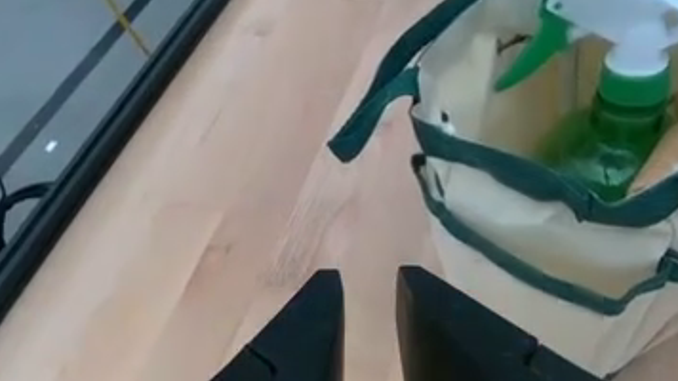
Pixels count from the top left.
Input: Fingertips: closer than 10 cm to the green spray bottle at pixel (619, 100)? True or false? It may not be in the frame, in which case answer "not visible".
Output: False
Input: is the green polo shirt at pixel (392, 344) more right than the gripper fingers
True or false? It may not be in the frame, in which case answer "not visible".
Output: not visible
